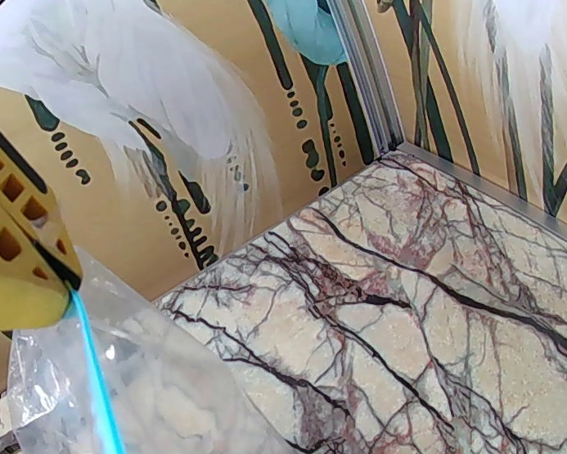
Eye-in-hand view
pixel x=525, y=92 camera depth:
20 inches.
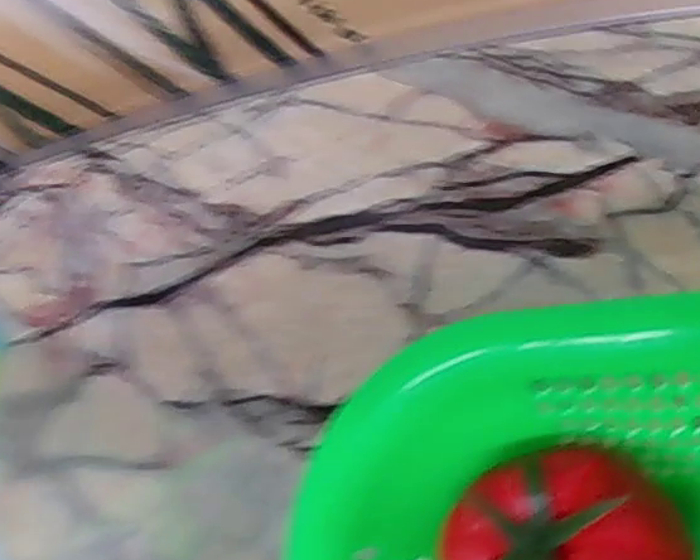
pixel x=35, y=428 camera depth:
20 inches.
